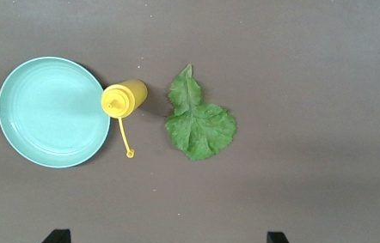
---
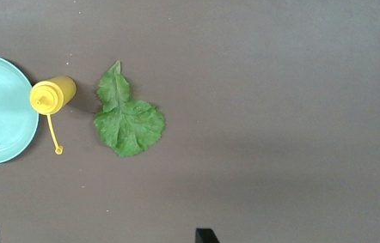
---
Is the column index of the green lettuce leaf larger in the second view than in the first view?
No.
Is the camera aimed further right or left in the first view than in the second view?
Left.
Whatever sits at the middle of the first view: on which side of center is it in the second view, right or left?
Left.
